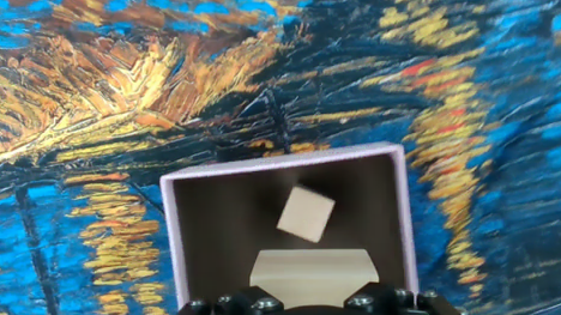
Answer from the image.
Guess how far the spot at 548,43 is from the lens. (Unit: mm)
381

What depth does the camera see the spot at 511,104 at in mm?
384

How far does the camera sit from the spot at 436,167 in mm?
389

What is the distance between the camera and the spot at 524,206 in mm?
393

